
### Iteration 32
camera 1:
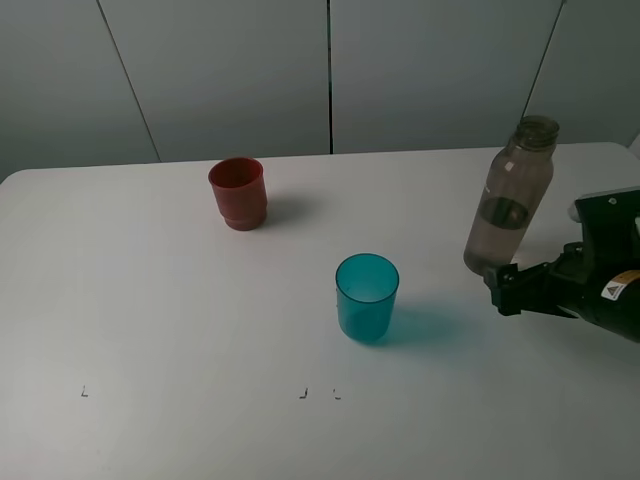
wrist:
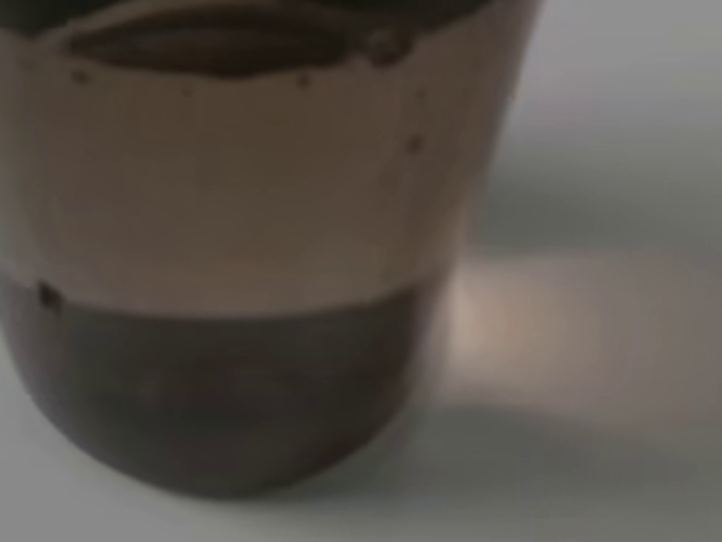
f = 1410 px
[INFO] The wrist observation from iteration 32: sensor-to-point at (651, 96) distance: 230 mm.

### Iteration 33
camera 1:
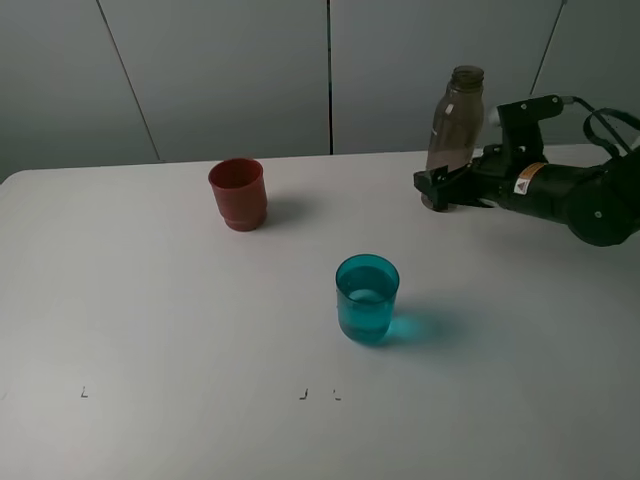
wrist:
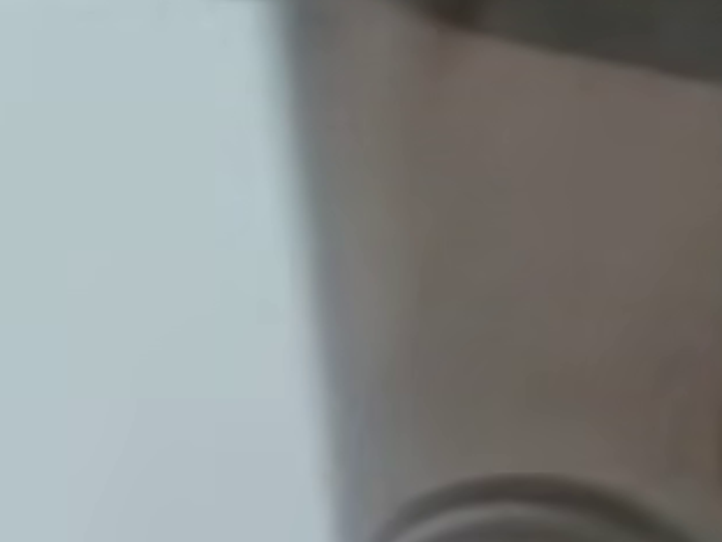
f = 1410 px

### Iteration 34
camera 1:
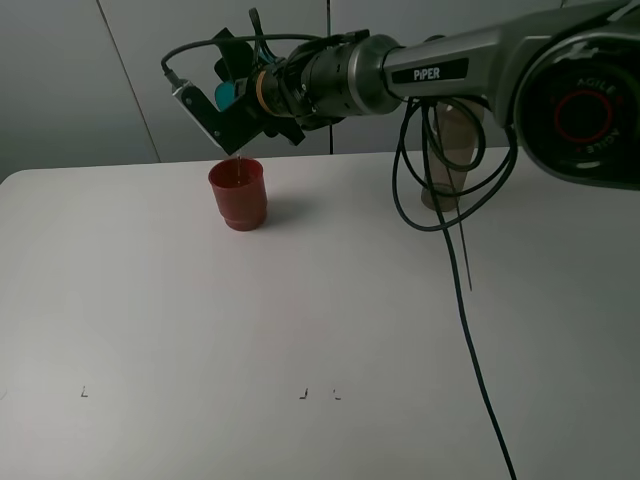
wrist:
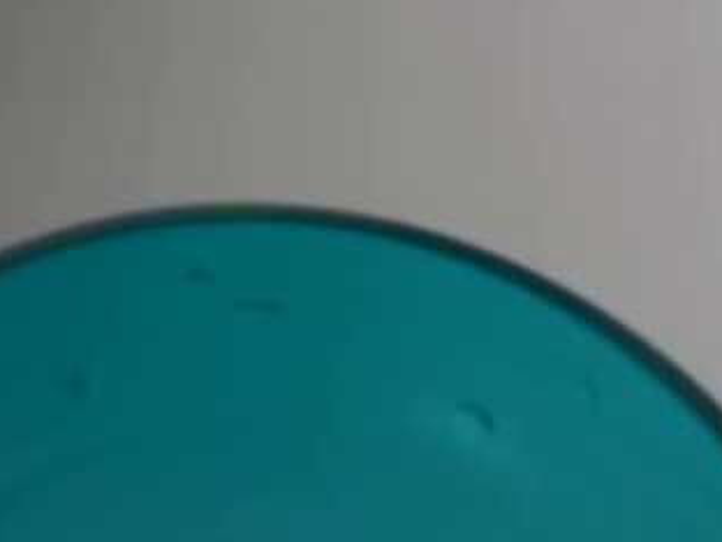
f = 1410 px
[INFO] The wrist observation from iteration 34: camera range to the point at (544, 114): 366 mm.
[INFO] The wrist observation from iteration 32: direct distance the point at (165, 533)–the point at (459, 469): 41 mm.
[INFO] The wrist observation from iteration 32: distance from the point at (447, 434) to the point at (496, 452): 7 mm.
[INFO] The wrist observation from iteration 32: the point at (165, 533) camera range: 187 mm.
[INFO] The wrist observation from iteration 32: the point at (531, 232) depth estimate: 215 mm.
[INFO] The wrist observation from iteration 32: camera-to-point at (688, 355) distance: 209 mm.
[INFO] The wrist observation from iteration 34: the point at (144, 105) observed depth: 362 mm.
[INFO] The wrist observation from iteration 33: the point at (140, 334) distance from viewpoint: 257 mm.
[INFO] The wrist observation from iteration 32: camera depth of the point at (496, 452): 198 mm.
